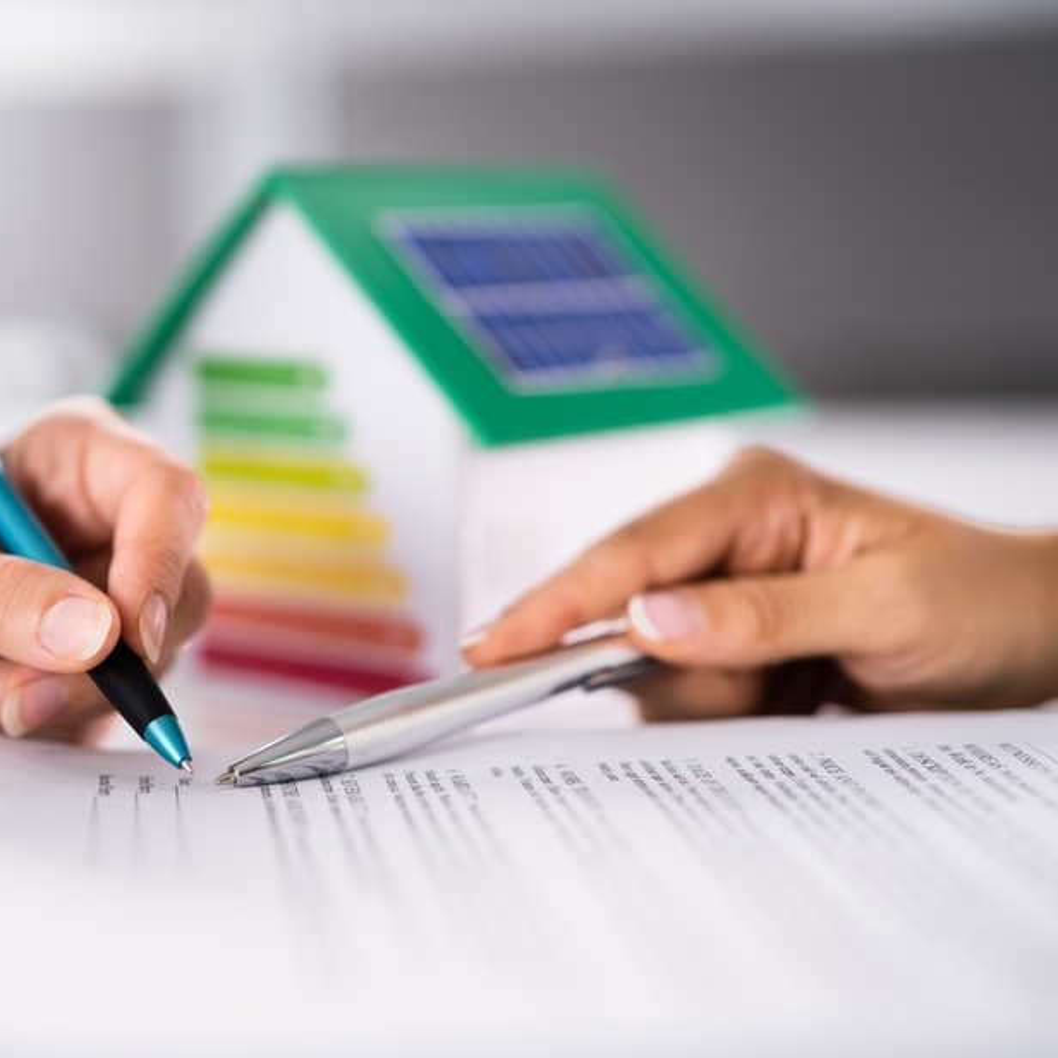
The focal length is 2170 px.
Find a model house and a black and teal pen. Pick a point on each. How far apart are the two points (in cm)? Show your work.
Model house: pixel (426, 401), depth ≈ 62.2 cm
Black and teal pen: pixel (21, 535), depth ≈ 56.9 cm
Offset in the image plane ≈ 11.7 cm
Depth offset = 62.2 - 56.9 = 5.3 cm
Total distance = √(offset in the image plane² + depth offset²) = √(11.7² + 5.3²) = 12.8 cm
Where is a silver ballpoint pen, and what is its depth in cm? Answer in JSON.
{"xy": [435, 713], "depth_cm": 53.8}
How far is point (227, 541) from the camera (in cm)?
68.9
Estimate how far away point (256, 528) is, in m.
0.681
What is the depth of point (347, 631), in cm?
65.1
